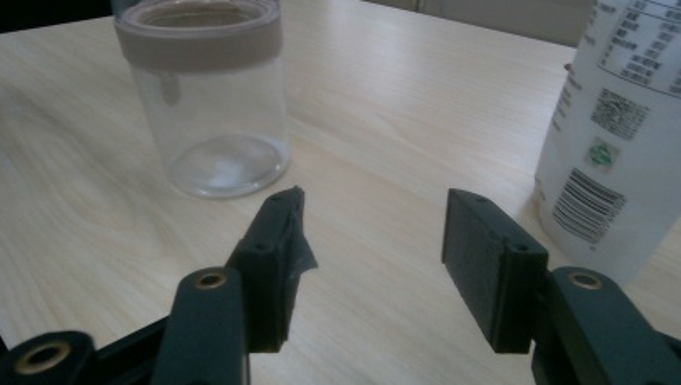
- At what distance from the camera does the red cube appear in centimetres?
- can't see any red cube
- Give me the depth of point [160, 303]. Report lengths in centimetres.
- 16.2 cm
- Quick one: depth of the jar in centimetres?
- 17.2 cm
